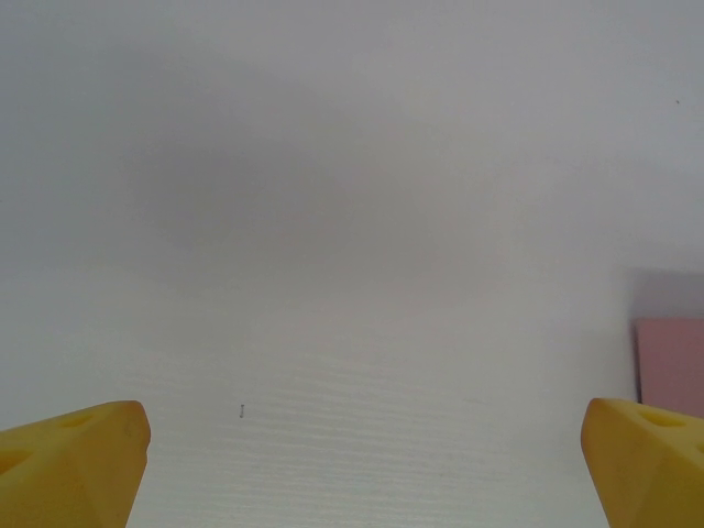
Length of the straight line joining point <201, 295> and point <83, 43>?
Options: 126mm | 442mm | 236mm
126mm
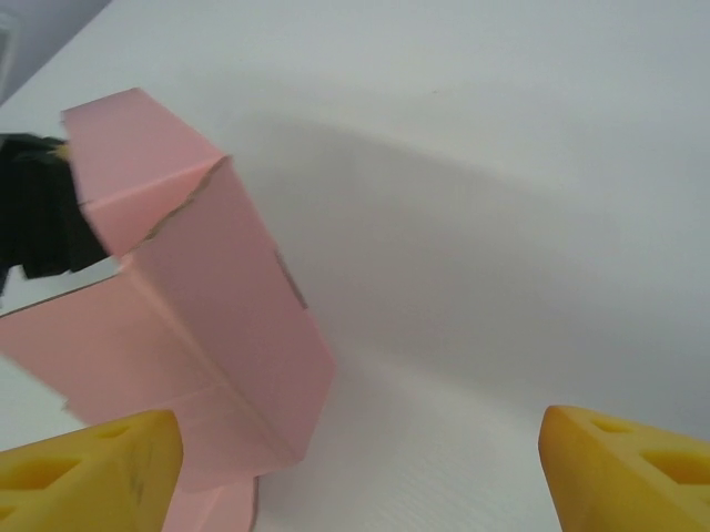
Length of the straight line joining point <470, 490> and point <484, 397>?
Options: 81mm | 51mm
51mm
